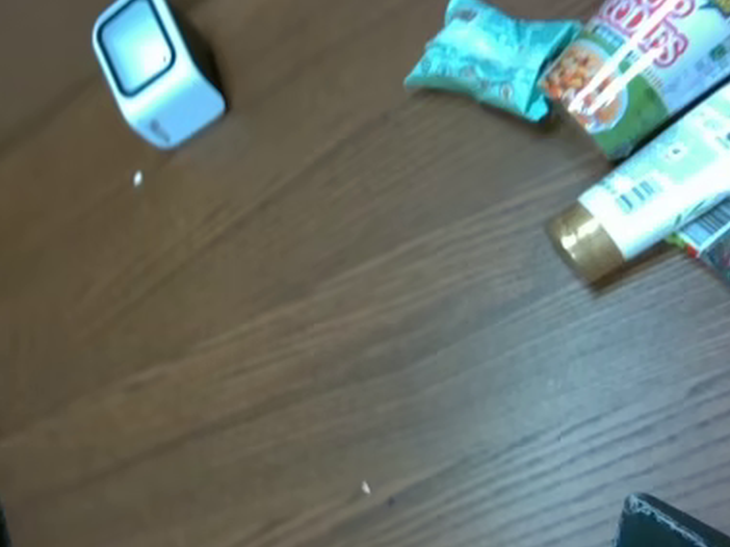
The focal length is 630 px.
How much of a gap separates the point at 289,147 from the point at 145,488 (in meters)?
0.33

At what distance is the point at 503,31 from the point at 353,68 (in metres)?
0.14

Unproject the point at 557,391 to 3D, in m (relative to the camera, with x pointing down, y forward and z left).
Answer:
(0.077, 0.411, -0.123)

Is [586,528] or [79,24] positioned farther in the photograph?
[79,24]

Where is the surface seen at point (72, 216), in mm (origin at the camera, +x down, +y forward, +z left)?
(-64, 673, 327)

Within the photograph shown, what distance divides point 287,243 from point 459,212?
0.15m

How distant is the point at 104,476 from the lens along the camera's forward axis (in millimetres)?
555

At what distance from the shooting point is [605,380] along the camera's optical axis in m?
0.40

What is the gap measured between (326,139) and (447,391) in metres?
0.24

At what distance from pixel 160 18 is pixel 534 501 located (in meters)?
0.51

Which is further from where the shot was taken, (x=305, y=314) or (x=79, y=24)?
(x=79, y=24)

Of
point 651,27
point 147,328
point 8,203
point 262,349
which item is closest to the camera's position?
point 651,27

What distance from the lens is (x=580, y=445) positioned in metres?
0.40

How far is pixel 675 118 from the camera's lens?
40.3 cm

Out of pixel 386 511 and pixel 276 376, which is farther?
pixel 276 376

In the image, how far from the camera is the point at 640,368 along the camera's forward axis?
1.295 feet

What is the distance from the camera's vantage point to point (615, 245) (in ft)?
1.29

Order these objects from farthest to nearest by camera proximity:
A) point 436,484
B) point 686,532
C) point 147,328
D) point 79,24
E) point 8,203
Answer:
point 8,203 → point 79,24 → point 147,328 → point 436,484 → point 686,532

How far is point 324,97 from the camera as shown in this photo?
0.56m

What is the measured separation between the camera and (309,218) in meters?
0.53

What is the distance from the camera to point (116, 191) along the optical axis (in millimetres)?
651

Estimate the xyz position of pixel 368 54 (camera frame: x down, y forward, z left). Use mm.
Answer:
(-189, 551, -2)

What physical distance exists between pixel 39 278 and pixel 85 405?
0.17 metres
